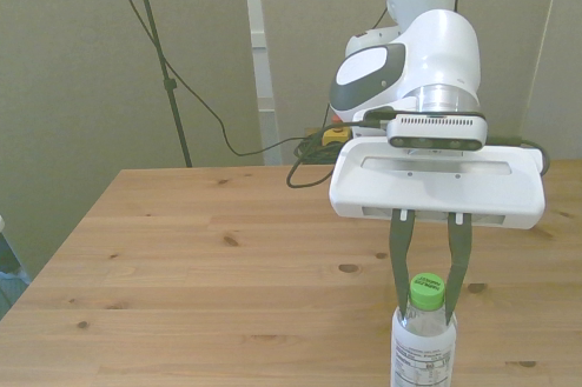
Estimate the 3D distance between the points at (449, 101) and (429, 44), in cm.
8.3
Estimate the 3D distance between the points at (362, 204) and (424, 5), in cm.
35.3
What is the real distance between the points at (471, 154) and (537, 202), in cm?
7.5
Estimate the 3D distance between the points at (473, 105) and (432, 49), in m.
0.076
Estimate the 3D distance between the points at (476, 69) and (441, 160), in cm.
11.6
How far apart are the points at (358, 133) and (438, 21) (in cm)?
16.3
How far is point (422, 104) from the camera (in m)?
0.454
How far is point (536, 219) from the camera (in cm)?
41.3
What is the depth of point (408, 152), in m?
0.457
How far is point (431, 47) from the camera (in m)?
0.486
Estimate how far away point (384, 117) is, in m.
0.466
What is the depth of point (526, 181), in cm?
42.1
